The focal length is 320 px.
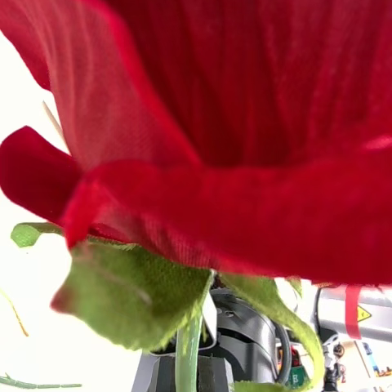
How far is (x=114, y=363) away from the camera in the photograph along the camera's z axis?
548 mm

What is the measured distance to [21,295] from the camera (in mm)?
425

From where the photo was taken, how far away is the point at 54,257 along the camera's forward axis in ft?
1.657

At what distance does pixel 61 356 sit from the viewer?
450 millimetres

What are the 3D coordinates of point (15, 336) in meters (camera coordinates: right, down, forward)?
(-0.228, 0.177, 0.394)

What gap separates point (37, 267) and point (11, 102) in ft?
0.929

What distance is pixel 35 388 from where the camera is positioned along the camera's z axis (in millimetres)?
394

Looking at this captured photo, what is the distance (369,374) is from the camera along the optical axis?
12.736ft

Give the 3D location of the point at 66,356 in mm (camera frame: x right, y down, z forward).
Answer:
(-190, 236, 458)

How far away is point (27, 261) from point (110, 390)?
257 millimetres

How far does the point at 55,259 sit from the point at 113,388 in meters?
0.239

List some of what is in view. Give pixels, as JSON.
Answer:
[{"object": "red bloom", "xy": [211, 83]}, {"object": "stem", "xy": [188, 378]}]

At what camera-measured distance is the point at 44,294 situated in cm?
46.0

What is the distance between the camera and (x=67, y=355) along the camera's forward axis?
0.461 metres
